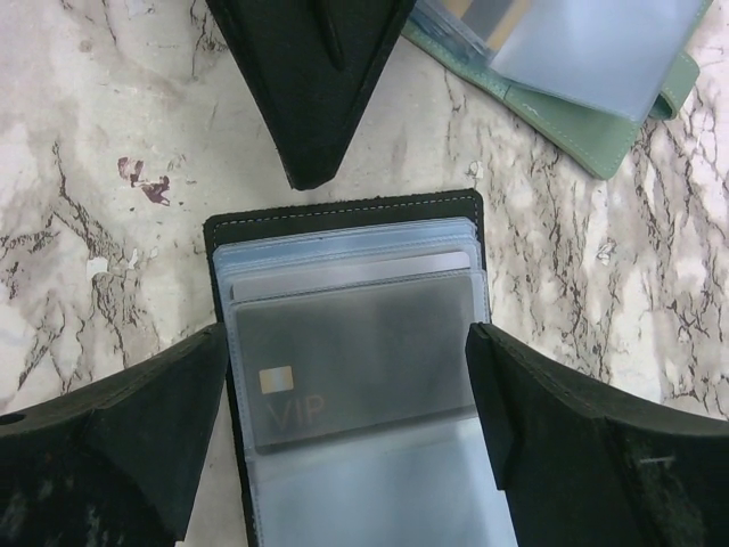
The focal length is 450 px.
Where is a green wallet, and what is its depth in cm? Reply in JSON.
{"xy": [596, 137], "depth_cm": 18.4}
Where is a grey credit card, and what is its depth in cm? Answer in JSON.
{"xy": [353, 359], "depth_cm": 15.8}
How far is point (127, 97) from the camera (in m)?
0.156
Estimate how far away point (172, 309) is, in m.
0.160
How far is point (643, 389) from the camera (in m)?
0.197
